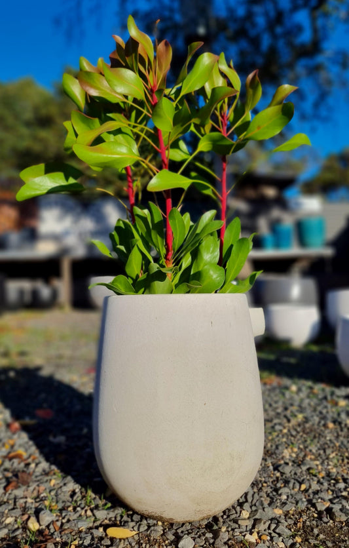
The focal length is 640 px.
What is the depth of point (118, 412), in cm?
100.1
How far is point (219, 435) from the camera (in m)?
0.981
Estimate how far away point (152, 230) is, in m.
1.068
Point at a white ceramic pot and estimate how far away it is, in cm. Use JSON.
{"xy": [178, 404], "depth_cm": 97.4}
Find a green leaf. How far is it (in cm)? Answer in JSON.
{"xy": [48, 180], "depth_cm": 109.5}
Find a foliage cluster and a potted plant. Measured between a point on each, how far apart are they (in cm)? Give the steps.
Foliage cluster: at (168, 157), depth ≈ 106.6 cm
Potted plant: at (170, 276), depth ≈ 106.8 cm
Offset across the image ≈ 19.8 cm
Depth offset = 106.8 − 106.6 = 0.2 cm
Straight-line distance = √(offset across the image² + depth offset²) = √(19.8² + 0.2²) = 19.8 cm
